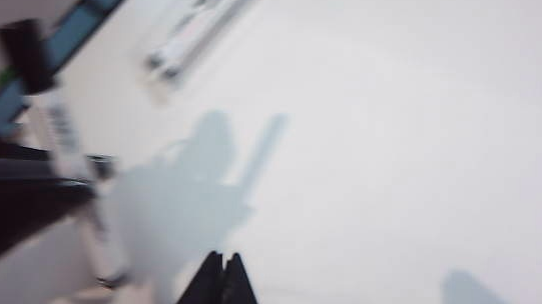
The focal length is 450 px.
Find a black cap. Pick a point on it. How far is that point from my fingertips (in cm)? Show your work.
Where the fingertips would meet: pixel (226, 272), depth ~ 9.6 cm
Black cap: pixel (19, 37), depth ~ 19.0 cm
Forward = object depth - fingertip depth = 19.0 - 9.6 = 9.4 cm
Right of the fingertips ~ -9.5 cm
Down from the fingertips ~ -6.1 cm
Total distance = sqrt(forward**2 + right**2 + down**2) = sqrt(9.4**2 + (-9.5)**2 + (-6.1)**2) = 14.7 cm
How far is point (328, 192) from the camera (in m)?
0.27
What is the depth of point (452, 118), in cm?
24.2
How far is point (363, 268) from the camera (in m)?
0.23
